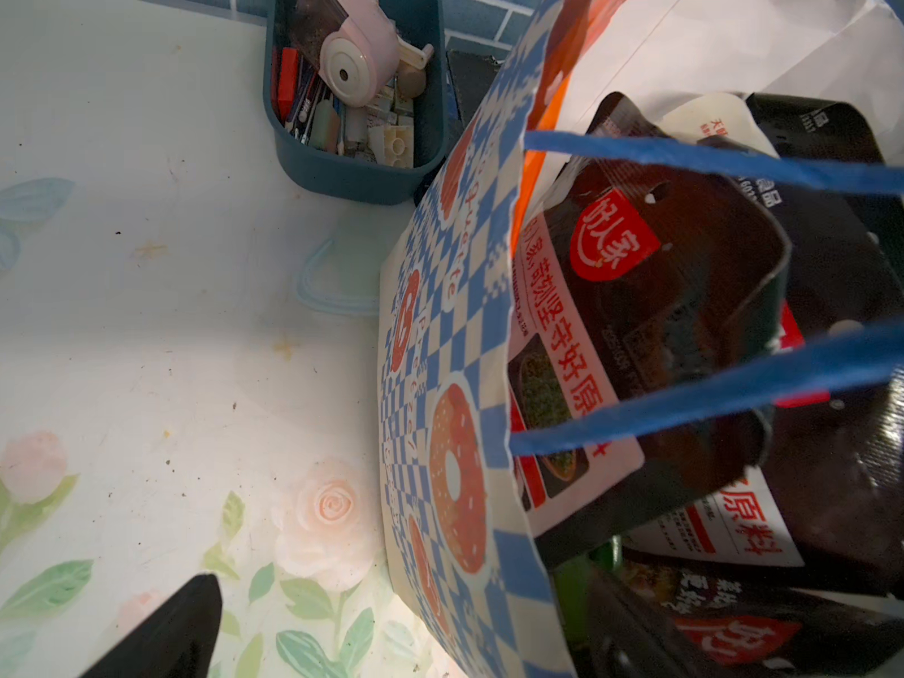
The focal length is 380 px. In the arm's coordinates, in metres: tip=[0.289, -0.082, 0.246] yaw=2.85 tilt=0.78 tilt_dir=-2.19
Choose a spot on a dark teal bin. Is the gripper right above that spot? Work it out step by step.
Dark teal bin: pixel (365, 182)
Where the gripper would land: (314, 504)
Error right in the image ≈ 0.028 m
Error up in the image ≈ 0.269 m
Image right, in the arm's axes = (cos(yaw), sin(yaw)) = (cos(2.85), sin(2.85)) = (-0.958, 0.287)
Image up, in the arm's axes = (-sin(yaw), cos(yaw)) = (-0.287, -0.958)
Move = error right · image right + error up · image up = 0.028 · (-0.958, 0.287) + 0.269 · (-0.287, -0.958) = (-0.104, -0.250) m
Target = tip + move = (0.289, -0.082) + (-0.104, -0.250) = (0.185, -0.332) m
Length of the move = √((-0.104)² + (-0.250)²) = 0.271 m
Lined up (within 0.02 m)? 0.271 ≥ 0.02, so no
